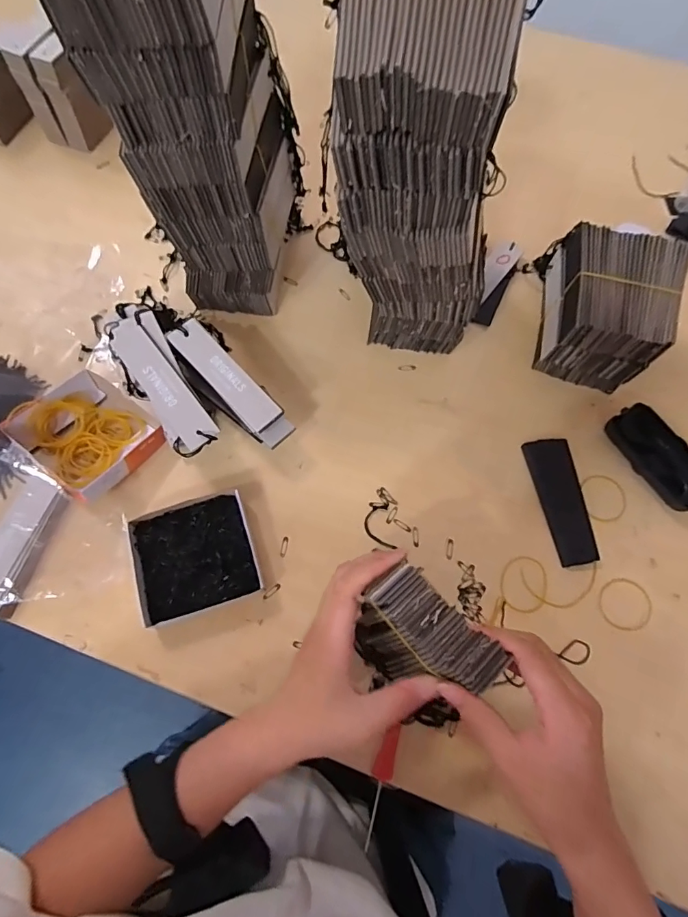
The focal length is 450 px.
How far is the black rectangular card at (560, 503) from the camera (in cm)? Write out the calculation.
Edges: (542, 439), (584, 565)
Real span ≈ 13.3 cm
Span in pixels = √((584 - 542)² + (565 - 439)²) = 133 px
Depth = focal length · real span / span in pixels = 450 · 13.3 / 133 = 45.0 cm
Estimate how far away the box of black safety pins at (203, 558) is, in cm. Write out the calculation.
Edges: (134, 575), (252, 543)
Real span ≈ 11.3 cm
Span in pixels = √((252 - 134)² + (575 - 543)²) = 122 px
Depth = focal length · real span / span in pixels = 450 · 11.3 / 122 = 41.7 cm
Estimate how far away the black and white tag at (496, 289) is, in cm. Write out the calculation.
Edges: (507, 243), (483, 326)
Real span ≈ 10.5 cm
Span in pixels = √((507 - 483)² + (326 - 243)²) = 86 px
Depth = focal length · real span / span in pixels = 450 · 10.5 / 86 = 54.9 cm
